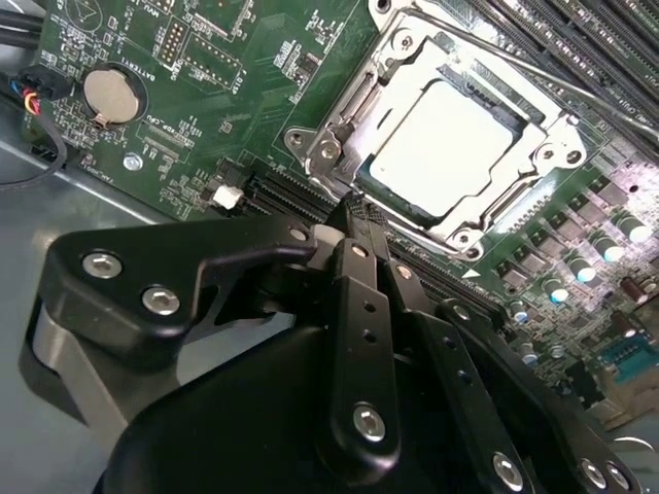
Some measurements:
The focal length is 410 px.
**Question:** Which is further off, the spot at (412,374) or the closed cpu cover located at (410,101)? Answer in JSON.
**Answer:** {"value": "closed cpu cover located at (410,101)"}

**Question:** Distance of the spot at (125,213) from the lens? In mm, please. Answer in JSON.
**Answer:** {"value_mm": 174}

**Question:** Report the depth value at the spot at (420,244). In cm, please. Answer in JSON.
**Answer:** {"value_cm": 18.4}

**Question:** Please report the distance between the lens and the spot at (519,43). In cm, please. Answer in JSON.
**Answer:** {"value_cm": 13.7}

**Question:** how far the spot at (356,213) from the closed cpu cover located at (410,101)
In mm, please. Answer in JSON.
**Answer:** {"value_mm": 44}

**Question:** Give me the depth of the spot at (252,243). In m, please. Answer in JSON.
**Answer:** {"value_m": 0.097}

